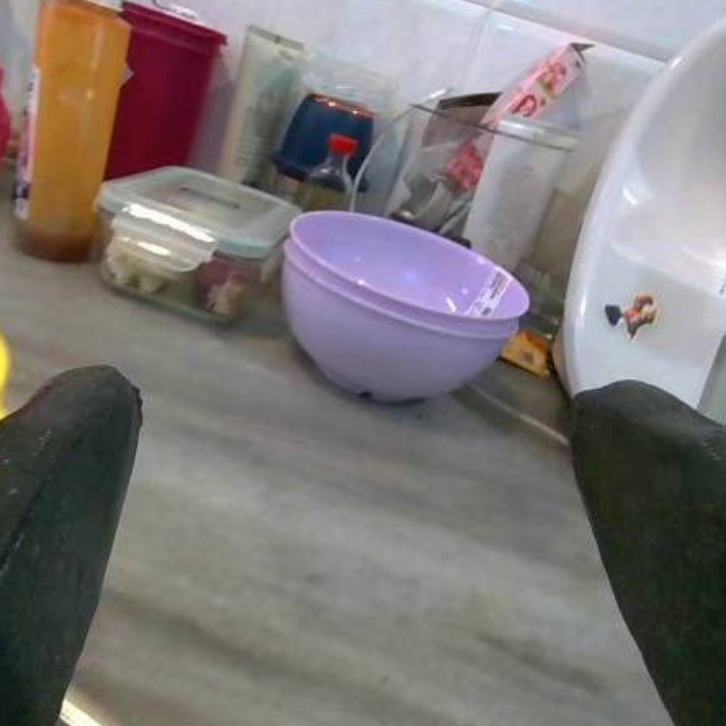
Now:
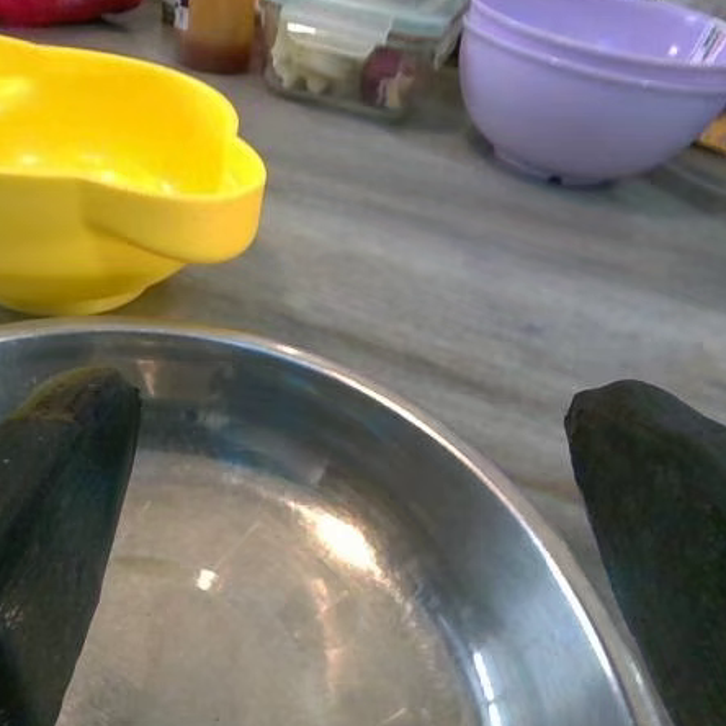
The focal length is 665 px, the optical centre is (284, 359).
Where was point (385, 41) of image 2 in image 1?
[210, 258]
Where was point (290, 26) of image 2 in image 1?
[119, 236]
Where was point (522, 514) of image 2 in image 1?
out of view
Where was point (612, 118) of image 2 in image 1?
[409, 352]
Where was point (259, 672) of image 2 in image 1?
out of view
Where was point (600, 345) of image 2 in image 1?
[380, 595]
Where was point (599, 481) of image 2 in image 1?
on the gripper
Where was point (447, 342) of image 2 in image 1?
[222, 599]
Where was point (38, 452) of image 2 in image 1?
on the gripper
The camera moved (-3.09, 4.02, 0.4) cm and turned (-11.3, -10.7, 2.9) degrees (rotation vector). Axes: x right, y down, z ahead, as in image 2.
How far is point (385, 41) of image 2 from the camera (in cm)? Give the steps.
In image 1: (210, 258)
Lens distortion: small
With the camera's turn undone = (210, 258) rotated by (11.3, 10.7, -2.9) degrees = (326, 119)
Disparity in y = 119 - 41 = 78 px
Pixels from centre = 119 - 359 = -240 px
Depth = (focal length * move down - pixels from centre * move ahead) / disparity = (665 * 4.02 - (-240) * 0.4) / 78 = (2673.3 - (-96)) / 78 = 2769.3 / 78 = 35.5 cm
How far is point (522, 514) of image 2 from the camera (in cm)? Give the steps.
In image 1: out of view, so can't triangulate
Depth ≈ 13.5 cm
